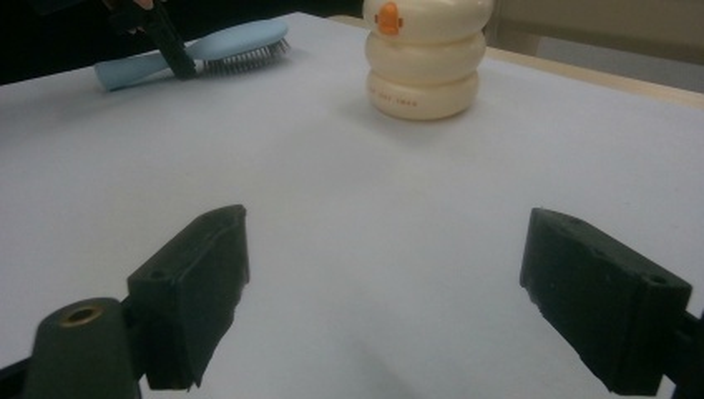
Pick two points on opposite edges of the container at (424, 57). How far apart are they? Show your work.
True span ≈ 9.3 cm
Edge pixels: (367, 60), (480, 60)
Span in pixels = 480 - 367 = 113 px
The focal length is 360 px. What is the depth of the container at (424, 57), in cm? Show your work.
Distance from the camera = focal length · true span / span in pixels = 360 · 9.3 / 113 = 29.6 cm
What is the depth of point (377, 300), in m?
0.185
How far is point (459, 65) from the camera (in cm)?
28.9
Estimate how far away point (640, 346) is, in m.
0.066
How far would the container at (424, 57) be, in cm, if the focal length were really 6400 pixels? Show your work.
Distance from the camera = focal length · true span / span in pixels = 6400 · 9.3 / 113 = 526.7 cm
